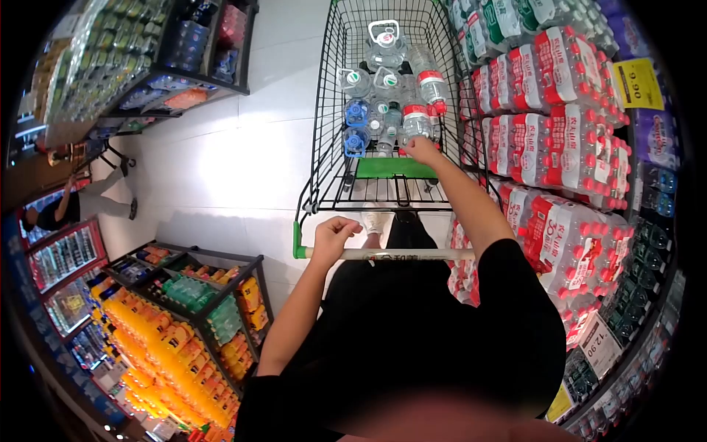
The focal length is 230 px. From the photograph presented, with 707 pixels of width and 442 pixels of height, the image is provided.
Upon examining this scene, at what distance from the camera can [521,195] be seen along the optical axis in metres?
0.585

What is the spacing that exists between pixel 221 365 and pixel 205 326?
35.1cm

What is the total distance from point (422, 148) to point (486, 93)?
66.5 centimetres

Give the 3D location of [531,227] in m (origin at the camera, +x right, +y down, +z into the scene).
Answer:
(0.576, 0.030, 0.526)

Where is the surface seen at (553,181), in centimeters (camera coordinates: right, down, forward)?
(62.7, -10.9, 45.7)

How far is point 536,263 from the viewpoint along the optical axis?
47.4 cm

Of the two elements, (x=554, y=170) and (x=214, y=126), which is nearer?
(x=554, y=170)

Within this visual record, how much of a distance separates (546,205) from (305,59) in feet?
4.735

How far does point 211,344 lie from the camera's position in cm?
106.9

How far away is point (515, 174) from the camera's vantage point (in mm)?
618

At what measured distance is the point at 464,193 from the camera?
0.381 meters

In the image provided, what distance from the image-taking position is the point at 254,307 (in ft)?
4.881

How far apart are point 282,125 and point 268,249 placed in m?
0.936

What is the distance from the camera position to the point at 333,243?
45.9cm

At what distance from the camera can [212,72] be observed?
94.1cm

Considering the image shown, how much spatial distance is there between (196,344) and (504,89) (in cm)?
184.6

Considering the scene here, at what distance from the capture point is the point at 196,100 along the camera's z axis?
1.191 m

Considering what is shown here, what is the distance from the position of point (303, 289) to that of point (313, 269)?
0.047m

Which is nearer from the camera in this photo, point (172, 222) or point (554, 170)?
point (554, 170)

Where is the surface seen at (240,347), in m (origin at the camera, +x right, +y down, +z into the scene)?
(-0.728, 0.900, 1.259)

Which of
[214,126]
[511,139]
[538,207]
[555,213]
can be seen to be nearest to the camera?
[555,213]

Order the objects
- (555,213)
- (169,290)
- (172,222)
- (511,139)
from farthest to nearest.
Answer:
(172,222) → (169,290) → (511,139) → (555,213)
